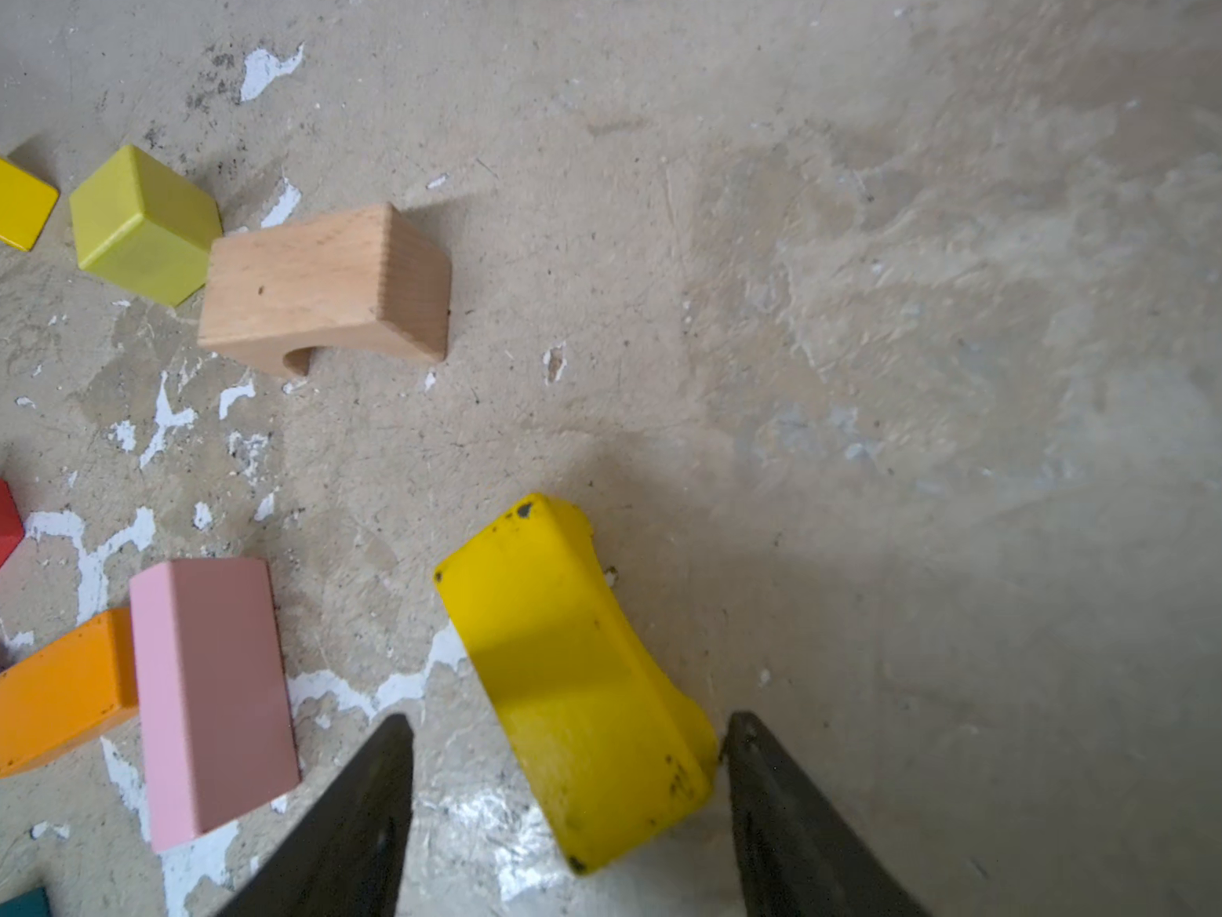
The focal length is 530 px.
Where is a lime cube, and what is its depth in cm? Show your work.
Pixel: (142, 223)
Edge pixels: (116, 285), (169, 168)
Span in pixels = √((169 - 116)² + (285 - 168)²) = 128 px
Actual span ≈ 4.1 cm
Distance from the camera = focal length × actual span / span in pixels = 530 × 4.1 / 128 = 17.0 cm
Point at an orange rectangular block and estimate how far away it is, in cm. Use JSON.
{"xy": [60, 692], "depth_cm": 16.1}
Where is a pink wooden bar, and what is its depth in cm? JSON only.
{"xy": [206, 692], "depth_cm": 13.2}
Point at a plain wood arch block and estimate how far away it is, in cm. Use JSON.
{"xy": [320, 286], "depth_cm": 13.0}
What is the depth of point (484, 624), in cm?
10.2
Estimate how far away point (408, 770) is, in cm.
9.2
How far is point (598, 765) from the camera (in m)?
0.091
